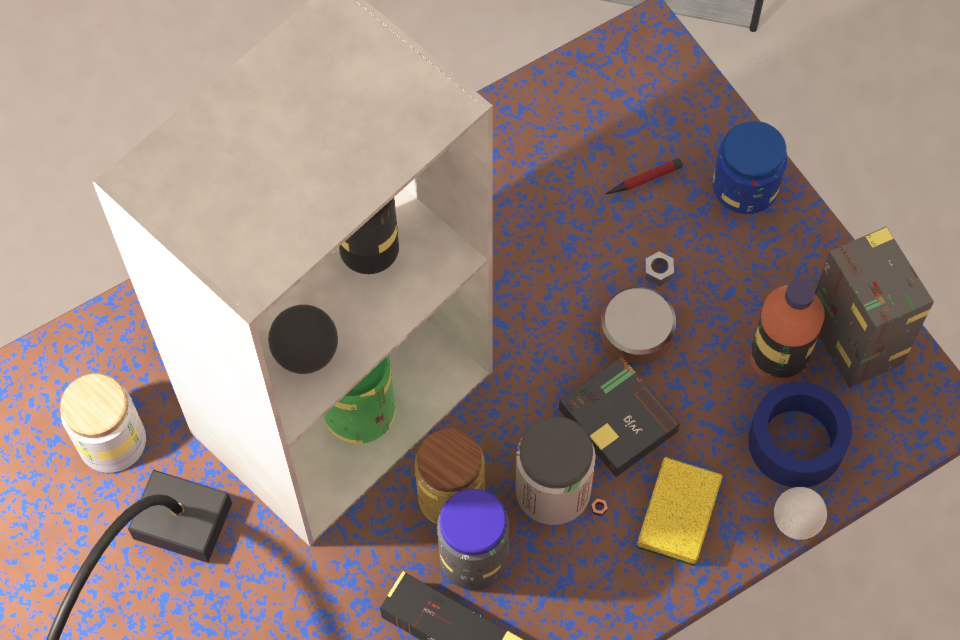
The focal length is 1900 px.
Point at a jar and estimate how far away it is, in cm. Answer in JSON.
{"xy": [750, 167], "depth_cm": 216.6}
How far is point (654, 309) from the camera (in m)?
2.157
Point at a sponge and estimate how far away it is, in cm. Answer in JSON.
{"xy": [679, 511], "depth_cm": 206.7}
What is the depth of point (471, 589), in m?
2.049
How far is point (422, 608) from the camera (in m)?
2.009
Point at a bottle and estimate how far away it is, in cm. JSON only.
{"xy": [787, 332], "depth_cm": 204.6}
